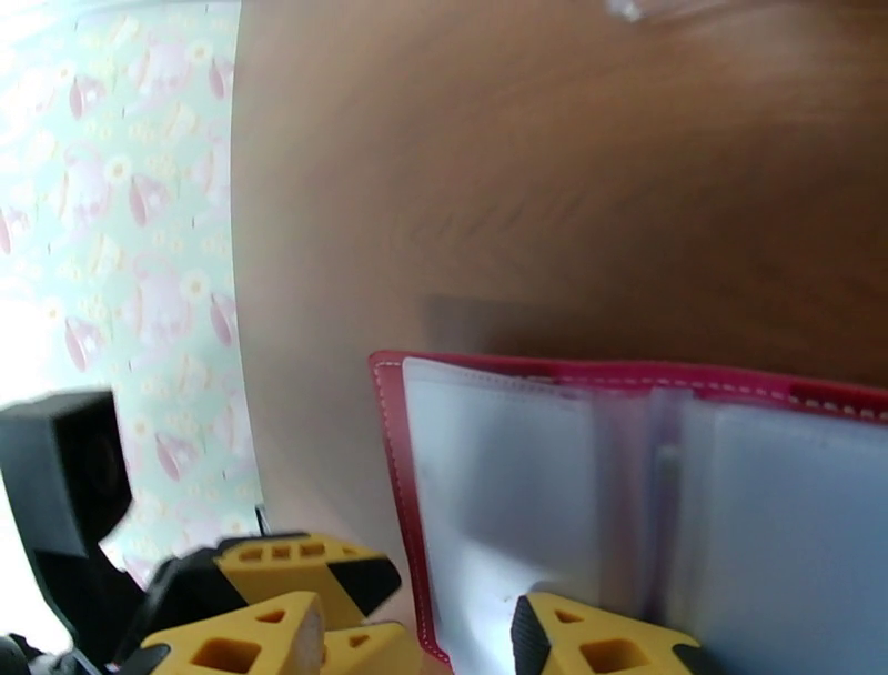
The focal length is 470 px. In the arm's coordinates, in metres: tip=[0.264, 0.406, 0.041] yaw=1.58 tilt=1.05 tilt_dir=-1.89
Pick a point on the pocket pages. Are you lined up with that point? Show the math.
Pocket pages: pixel (511, 477)
Spot straight below the gripper: (505, 577)
Gap right in the image ≈ 0.001 m
Gap up in the image ≈ 0.026 m
Image right, in the arm's axes = (cos(yaw), sin(yaw)) = (cos(1.58), sin(1.58)) = (-0.009, 1.000)
Image up, in the arm's axes = (-sin(yaw), cos(yaw)) = (-1.000, -0.009)
Move = gap right × image right + gap up × image up = 0.001 × (-0.009, 1.000) + 0.026 × (-1.000, -0.009) = (-0.026, 0.001) m
Goal = tip + move = (0.264, 0.406) + (-0.026, 0.001) = (0.238, 0.407) m
Distance to move = √((-0.026)² + 0.001²) = 0.026 m
Lined up (within 0.02 m)? 0.026 ≥ 0.02, so no
